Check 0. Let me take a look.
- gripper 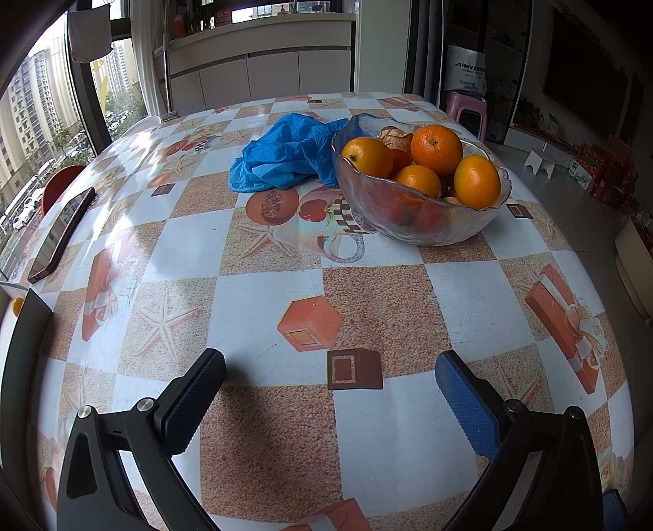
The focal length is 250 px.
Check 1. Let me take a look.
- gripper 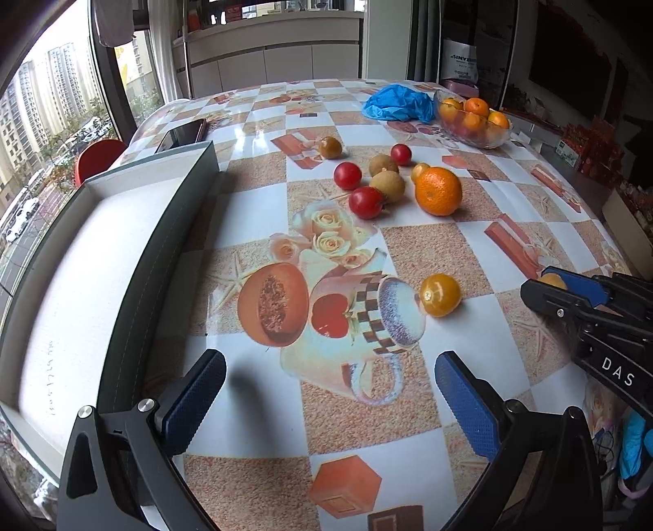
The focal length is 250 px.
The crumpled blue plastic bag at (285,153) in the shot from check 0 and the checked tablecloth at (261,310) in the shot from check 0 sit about 0.130 m from each other.
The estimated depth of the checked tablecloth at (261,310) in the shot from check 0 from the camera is 0.131 m.
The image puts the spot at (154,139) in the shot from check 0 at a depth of 0.329 m.
